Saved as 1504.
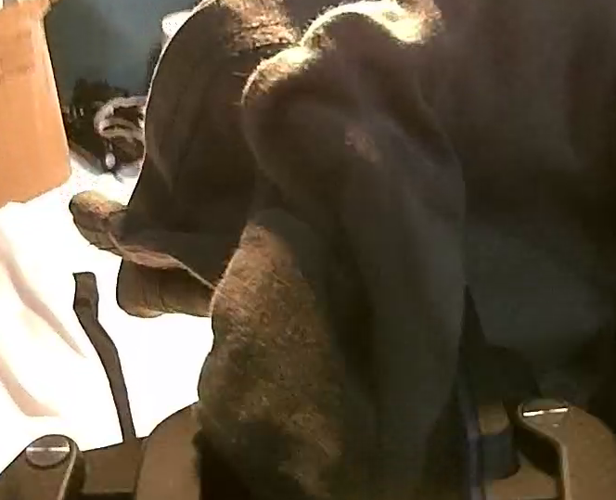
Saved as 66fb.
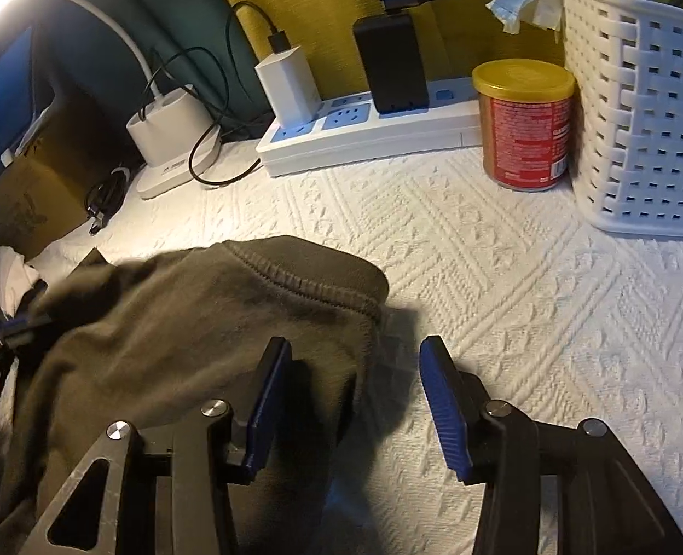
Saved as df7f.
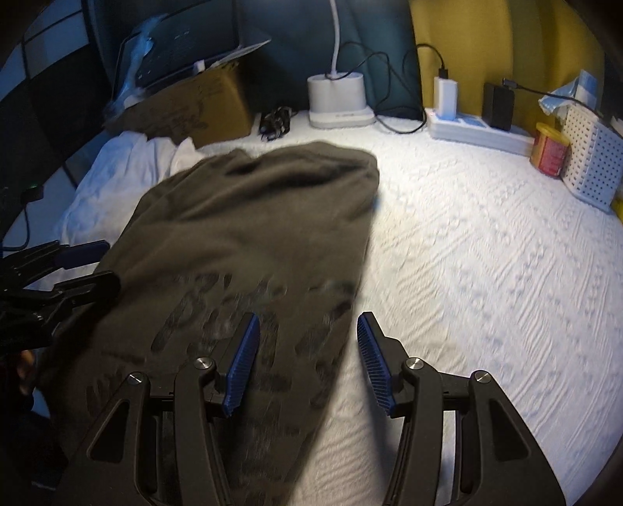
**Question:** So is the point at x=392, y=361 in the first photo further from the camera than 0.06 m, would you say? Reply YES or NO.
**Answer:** YES

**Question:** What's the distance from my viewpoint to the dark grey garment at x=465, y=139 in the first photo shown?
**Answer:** It's 0.104 m away.

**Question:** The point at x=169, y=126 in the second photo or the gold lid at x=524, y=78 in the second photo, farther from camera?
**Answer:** The point at x=169, y=126 in the second photo is the more distant one.

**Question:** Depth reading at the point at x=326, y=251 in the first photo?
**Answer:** Somewhere near 0.089 m.

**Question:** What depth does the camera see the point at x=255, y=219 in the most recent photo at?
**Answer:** About 0.185 m.

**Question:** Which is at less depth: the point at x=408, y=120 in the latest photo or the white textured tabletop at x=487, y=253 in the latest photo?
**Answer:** That would be the white textured tabletop at x=487, y=253 in the latest photo.

